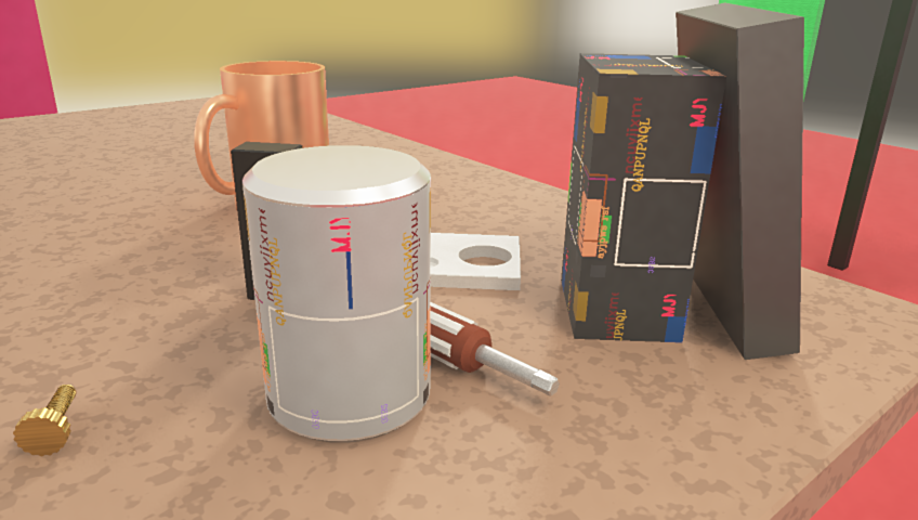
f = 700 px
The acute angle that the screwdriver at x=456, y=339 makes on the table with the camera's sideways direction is 42 degrees.
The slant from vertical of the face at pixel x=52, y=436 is 0 degrees.
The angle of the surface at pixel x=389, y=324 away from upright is 0 degrees.
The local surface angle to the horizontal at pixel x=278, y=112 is 90 degrees.
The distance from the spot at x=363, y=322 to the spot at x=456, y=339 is 0.077 metres.
